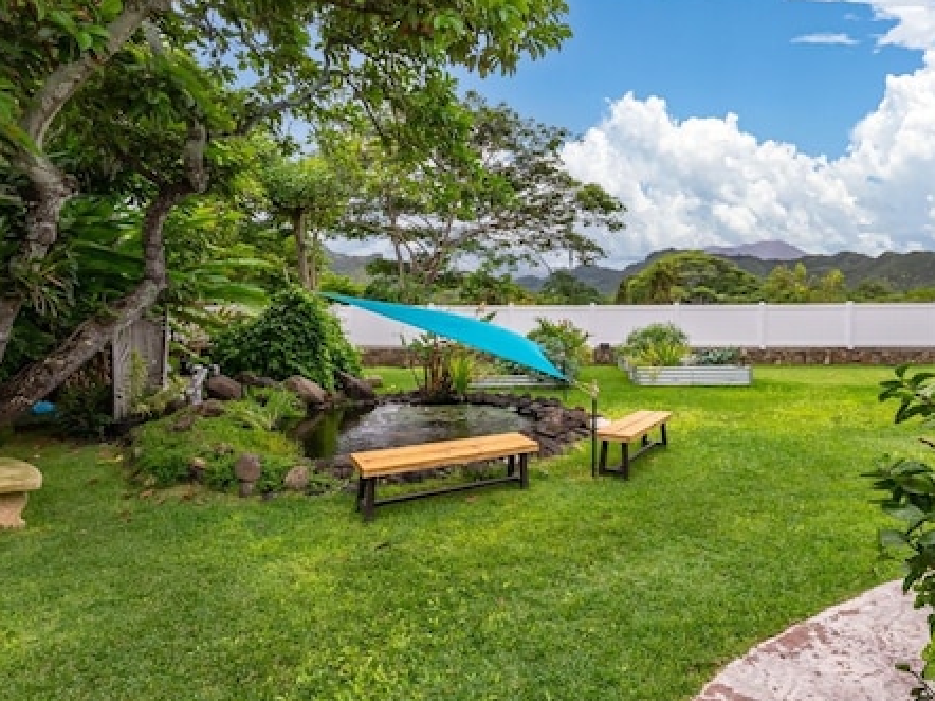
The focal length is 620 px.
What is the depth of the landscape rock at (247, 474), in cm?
499.6
